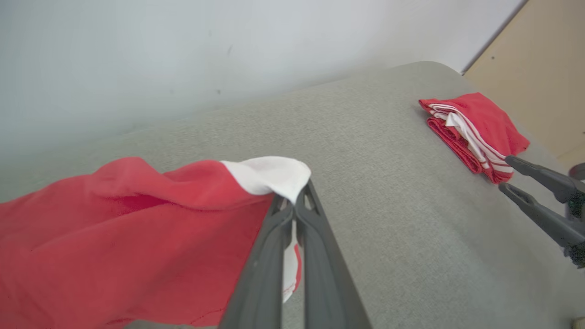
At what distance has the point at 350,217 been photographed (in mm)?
255

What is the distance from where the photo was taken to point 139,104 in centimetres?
39.6

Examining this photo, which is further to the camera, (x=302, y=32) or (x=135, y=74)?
(x=302, y=32)

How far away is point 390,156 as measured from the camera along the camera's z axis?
1.054 feet

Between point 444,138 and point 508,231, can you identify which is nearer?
point 508,231

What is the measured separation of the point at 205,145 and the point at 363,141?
219 millimetres

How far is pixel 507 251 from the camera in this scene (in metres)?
0.28

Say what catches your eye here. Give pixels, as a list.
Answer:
- garment [114, 228]
- tan panel [544, 68]

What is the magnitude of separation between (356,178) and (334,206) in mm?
53

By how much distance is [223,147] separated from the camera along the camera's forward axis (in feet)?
0.93

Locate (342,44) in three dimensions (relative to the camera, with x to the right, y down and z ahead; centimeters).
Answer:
(12.3, -27.7, 54.3)

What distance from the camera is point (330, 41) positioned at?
0.52 meters

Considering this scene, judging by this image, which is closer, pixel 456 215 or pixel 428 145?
pixel 456 215

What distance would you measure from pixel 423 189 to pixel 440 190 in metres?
0.03

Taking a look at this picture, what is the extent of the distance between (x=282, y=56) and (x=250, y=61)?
73 mm

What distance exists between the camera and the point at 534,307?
254mm

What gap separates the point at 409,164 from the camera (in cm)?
31.9

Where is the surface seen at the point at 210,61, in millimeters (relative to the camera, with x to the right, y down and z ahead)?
(-148, -174, 406)
